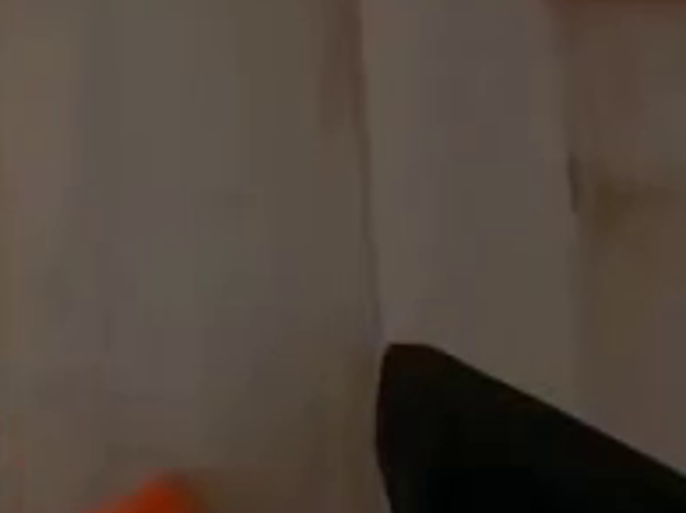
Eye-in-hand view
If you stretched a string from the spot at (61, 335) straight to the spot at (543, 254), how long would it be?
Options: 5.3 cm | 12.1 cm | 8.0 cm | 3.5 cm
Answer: 12.1 cm
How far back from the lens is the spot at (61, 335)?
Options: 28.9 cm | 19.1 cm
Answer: 28.9 cm
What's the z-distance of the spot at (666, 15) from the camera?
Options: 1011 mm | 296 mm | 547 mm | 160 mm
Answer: 296 mm
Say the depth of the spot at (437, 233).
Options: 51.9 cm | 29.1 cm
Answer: 29.1 cm
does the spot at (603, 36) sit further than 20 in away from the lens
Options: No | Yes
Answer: No
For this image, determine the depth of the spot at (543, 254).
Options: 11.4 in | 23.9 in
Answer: 11.4 in
